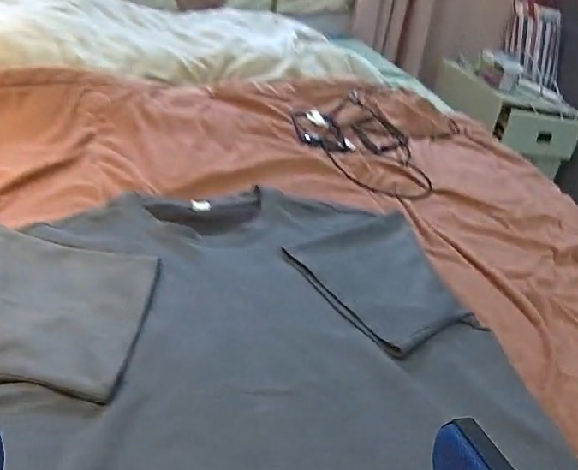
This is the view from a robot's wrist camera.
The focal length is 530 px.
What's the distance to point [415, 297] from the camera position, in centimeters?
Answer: 57.9cm from the camera.
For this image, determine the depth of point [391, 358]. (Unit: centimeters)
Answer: 49.8cm, roughly.
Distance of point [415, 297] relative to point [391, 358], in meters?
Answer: It comes to 0.103m.
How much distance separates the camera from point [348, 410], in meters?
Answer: Depth: 0.431m.
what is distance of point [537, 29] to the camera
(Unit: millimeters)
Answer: I'd say 1606mm.
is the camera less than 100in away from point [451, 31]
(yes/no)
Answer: Yes
